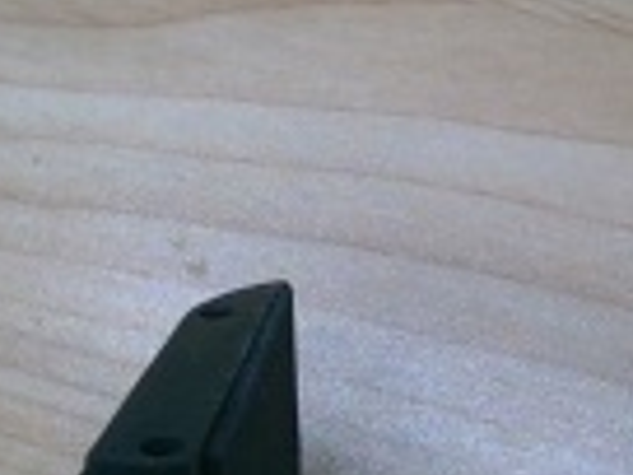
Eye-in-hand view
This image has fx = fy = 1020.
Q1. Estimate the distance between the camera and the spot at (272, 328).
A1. 90 millimetres

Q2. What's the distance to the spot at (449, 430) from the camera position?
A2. 110 millimetres

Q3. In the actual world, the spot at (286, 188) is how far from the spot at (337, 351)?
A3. 25 millimetres

